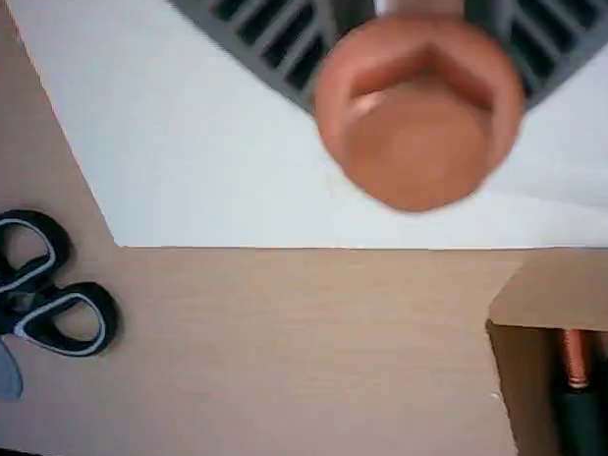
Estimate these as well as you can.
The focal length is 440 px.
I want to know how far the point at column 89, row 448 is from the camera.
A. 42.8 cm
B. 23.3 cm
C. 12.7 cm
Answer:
B.
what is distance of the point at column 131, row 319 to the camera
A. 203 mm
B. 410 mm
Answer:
A.
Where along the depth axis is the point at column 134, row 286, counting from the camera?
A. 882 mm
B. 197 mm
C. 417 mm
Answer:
B.
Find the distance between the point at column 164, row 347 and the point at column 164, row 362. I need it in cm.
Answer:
0.8 cm.
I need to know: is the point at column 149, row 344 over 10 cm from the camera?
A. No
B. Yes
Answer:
B.
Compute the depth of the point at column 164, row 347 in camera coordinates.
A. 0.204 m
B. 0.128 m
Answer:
A.
